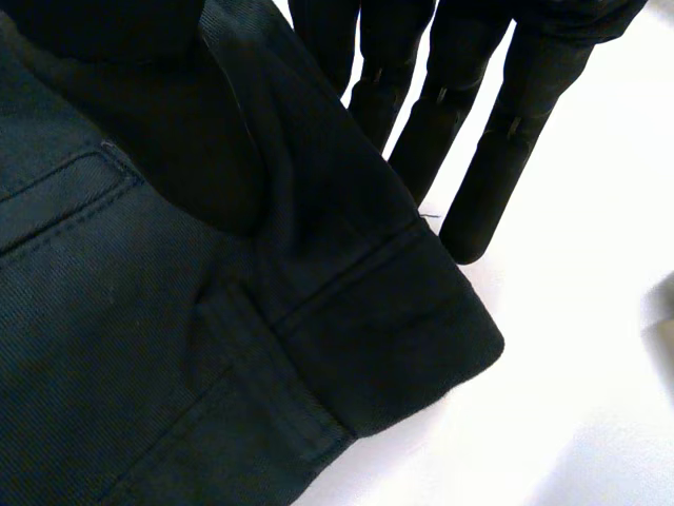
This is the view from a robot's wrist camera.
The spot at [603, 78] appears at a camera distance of thirty-three centimetres.
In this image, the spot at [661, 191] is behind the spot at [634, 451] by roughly eight centimetres.
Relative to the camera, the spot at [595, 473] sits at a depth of nineteen centimetres.
